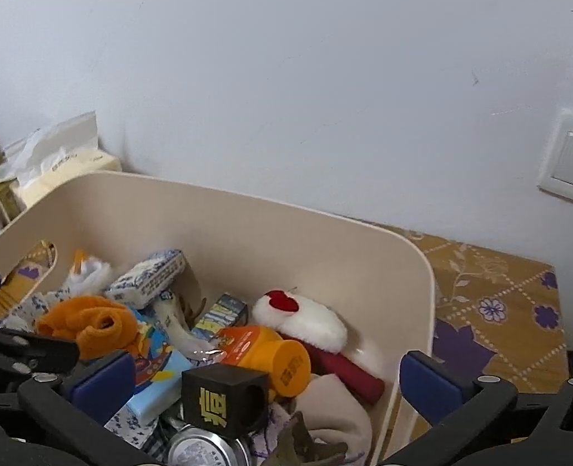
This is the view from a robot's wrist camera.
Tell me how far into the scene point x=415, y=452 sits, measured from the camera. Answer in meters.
0.061
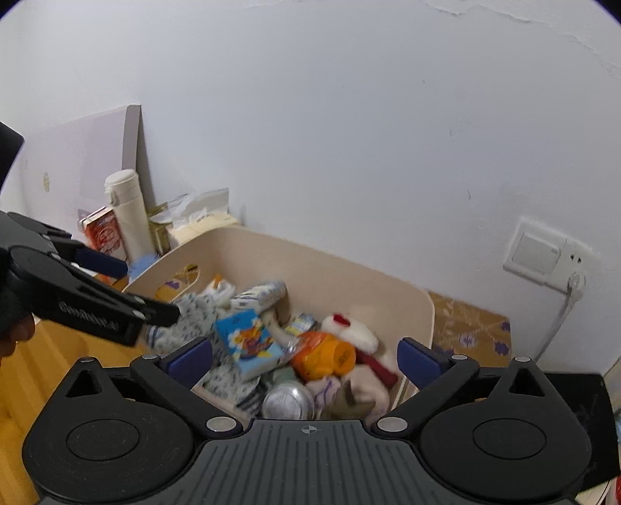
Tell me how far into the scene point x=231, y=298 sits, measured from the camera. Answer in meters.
0.341
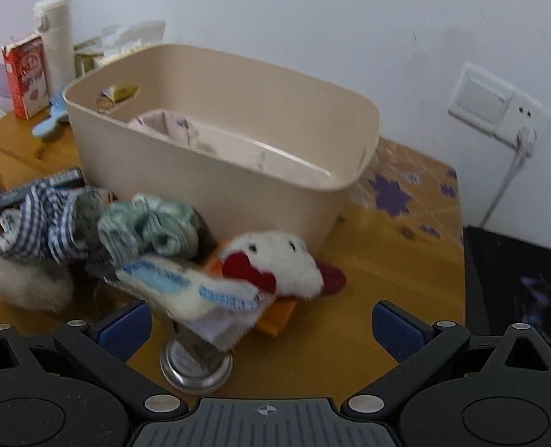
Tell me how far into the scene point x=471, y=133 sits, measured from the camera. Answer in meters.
0.466
